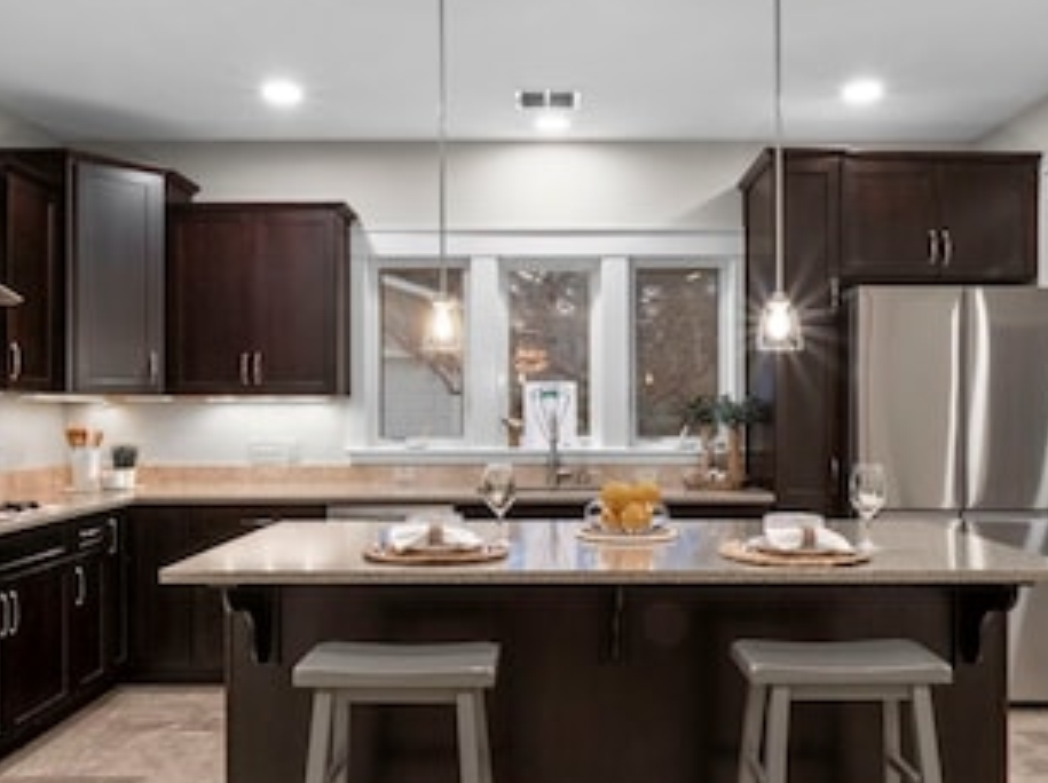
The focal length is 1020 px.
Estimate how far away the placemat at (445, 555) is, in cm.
245.7
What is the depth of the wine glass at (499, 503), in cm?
281.6
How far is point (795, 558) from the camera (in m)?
2.456
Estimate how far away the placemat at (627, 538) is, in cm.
288.5
